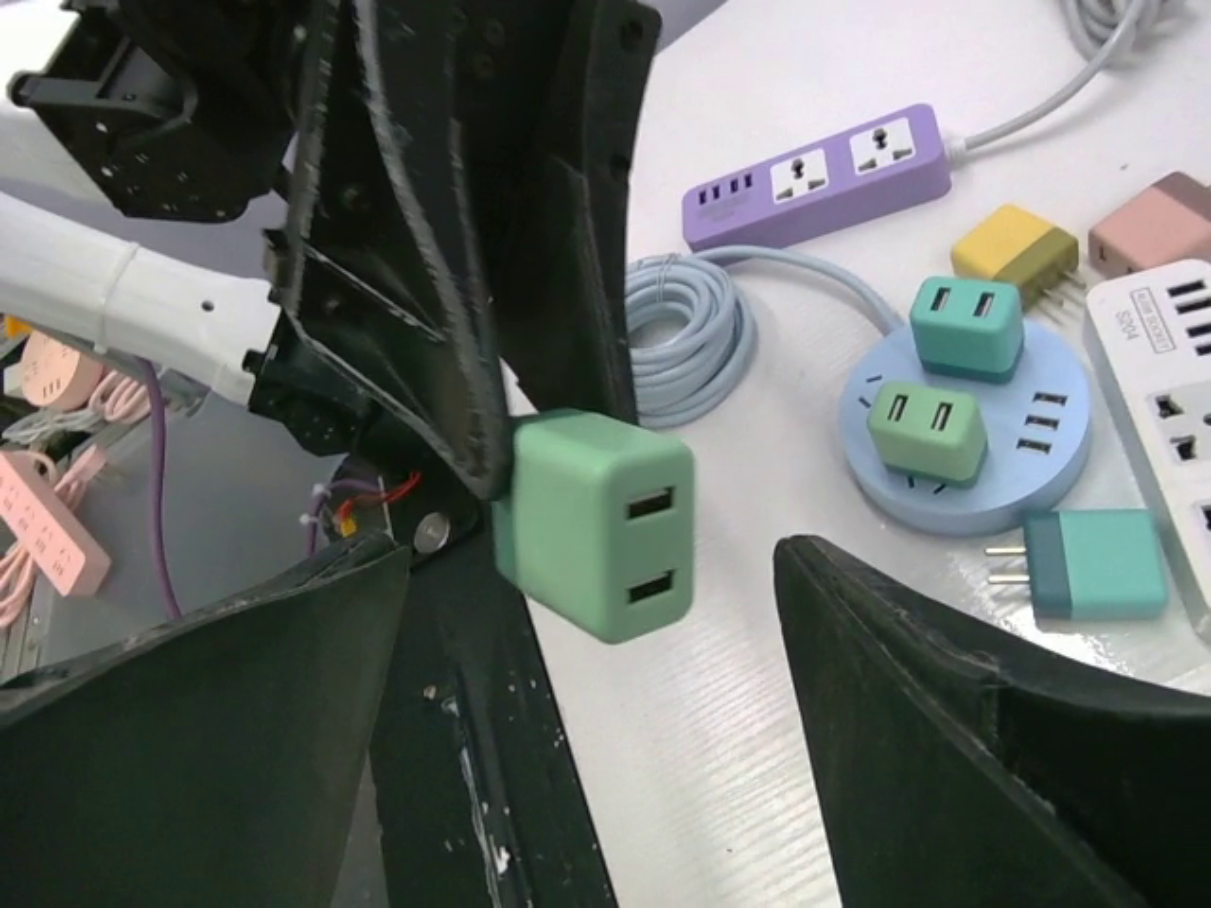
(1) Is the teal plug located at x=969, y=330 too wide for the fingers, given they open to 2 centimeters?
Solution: yes
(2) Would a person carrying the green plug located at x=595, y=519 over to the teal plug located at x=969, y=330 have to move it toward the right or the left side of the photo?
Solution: right
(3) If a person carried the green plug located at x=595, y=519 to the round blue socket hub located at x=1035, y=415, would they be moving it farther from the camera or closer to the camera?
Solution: farther
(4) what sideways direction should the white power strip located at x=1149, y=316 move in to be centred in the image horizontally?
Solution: left
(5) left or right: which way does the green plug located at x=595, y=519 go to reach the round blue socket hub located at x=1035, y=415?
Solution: right
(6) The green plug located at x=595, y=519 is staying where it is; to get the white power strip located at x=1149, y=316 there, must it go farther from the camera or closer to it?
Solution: closer
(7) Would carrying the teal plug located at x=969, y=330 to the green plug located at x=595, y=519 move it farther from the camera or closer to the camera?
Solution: closer
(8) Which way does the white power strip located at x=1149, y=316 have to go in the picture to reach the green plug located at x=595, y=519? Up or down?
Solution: down
